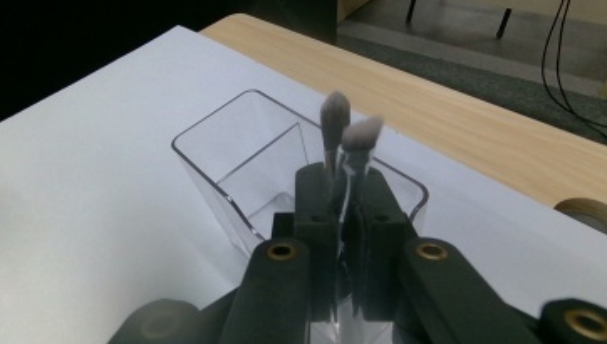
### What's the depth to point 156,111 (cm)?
About 39 cm

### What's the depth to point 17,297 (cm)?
About 27 cm

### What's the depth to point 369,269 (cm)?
About 8 cm

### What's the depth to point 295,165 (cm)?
About 22 cm

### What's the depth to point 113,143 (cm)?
About 37 cm

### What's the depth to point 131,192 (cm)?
About 32 cm

